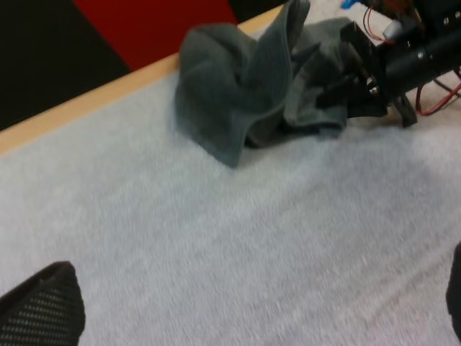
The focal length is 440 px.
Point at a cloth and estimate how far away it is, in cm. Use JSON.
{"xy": [247, 89], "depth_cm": 55.1}
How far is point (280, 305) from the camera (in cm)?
42.8
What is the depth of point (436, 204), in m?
0.493
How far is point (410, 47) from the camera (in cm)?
47.7
